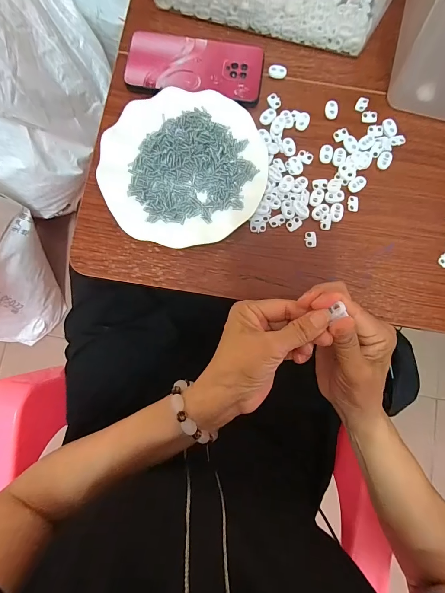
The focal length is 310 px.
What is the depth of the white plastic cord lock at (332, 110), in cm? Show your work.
Edges: (331, 100), (331, 120)
Real span across the line of sight ~ 2.5 cm
Span in pixels = 120 - 100 = 20 px
Distance = focal length * real span / span in pixels = 310 * 2.5 / 20 = 38.8 cm
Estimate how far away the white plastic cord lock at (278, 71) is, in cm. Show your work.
Edges: (267, 72), (287, 72)
Real span across the line of sight ~ 2.4 cm
Span in pixels = 287 - 267 = 20 px
Distance = focal length * real span / span in pixels = 310 * 2.4 / 20 = 37.2 cm
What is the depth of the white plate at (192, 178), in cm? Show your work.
Edges: (96, 167), (268, 167)
Real span across the line of sight ~ 19.8 cm
Span in pixels = 268 - 96 = 172 px
Distance = focal length * real span / span in pixels = 310 * 19.8 / 172 = 35.7 cm
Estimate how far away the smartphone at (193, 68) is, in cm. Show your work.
Edges: (127, 57), (262, 77)
Real span across the line of sight ~ 16.6 cm
Span in pixels = sqrt((262 - 127)**2 + (77 - 57)**2) = 136 px
Distance = focal length * real span / span in pixels = 310 * 16.6 / 136 = 37.8 cm
